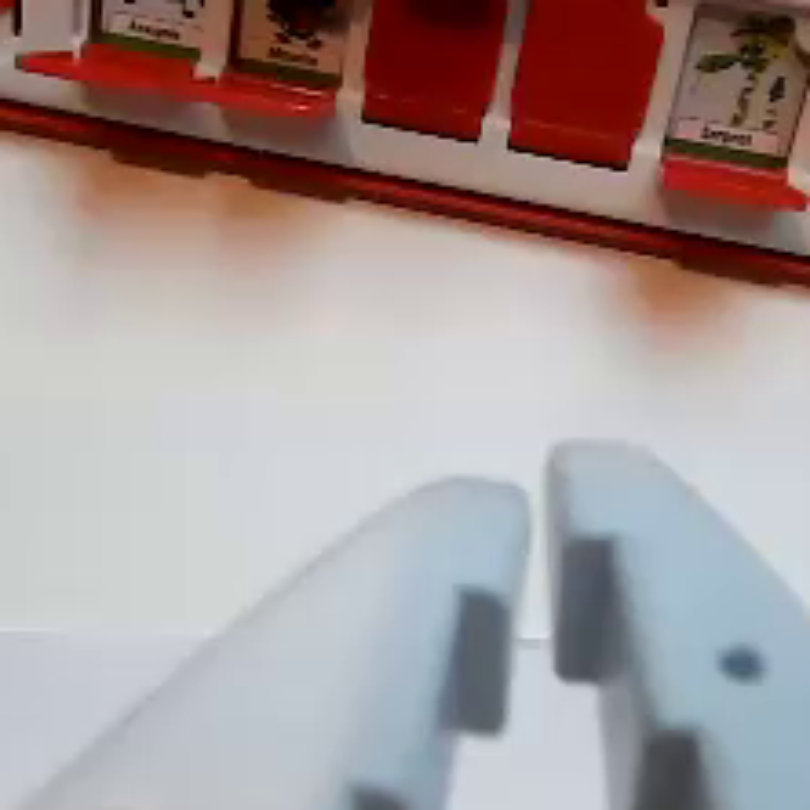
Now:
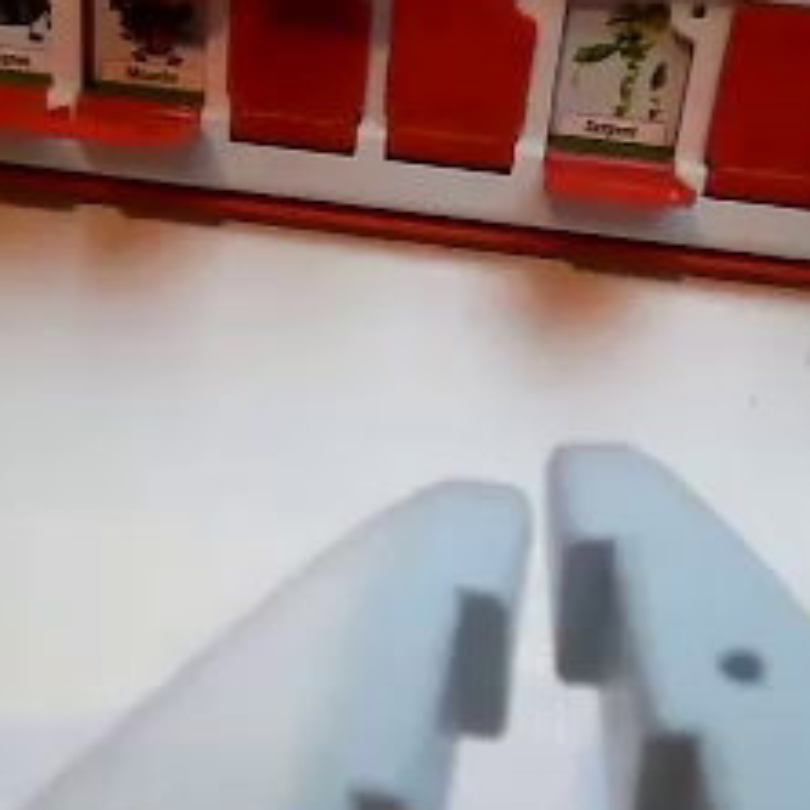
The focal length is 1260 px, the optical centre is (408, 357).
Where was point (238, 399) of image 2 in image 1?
[350, 365]
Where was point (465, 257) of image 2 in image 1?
[575, 249]
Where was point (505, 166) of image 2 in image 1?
[621, 163]
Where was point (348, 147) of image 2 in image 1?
[472, 135]
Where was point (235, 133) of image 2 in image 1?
[367, 115]
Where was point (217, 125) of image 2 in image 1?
[350, 107]
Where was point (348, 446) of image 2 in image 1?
[450, 418]
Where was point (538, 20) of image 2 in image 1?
[666, 26]
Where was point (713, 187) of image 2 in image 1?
out of view
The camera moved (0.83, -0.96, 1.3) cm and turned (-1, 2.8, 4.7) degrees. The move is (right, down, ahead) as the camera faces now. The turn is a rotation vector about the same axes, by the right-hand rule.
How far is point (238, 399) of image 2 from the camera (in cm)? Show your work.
Match in image 1: (350, 365)
Lens distortion: small
Without the rotation = (350, 365) rotated by (1, -2.8, -4.7) degrees = (288, 350)
Parallax in x = 288 − 238 = 50 px
Pixels from centre = 288 − 408 = -120 px
Depth = (focal length × move right − pixels from centre × move ahead) / parallax = (1260 × 0.83 − (-120) × 1.3) / 50 = (1045.8 − (-156)) / 50 = 1201.8 / 50 = 24.0 cm
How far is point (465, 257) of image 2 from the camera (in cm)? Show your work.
Match in image 1: (575, 249)
Lens distortion: small
Without the rotation = (575, 249) rotated by (1, -2.8, -4.7) degrees = (503, 217)
Parallax in y = 217 − 257 = -40 px
Pixels from centre = 217 − 357 = -140 px
Depth = (focal length × move down − pixels from centre × move ahead) / parallax = (1260 × (-0.96) − (-140) × 1.3) / (-40) = (-1209.6 − (-182)) / (-40) = -1027.6 / (-40) = 25.7 cm
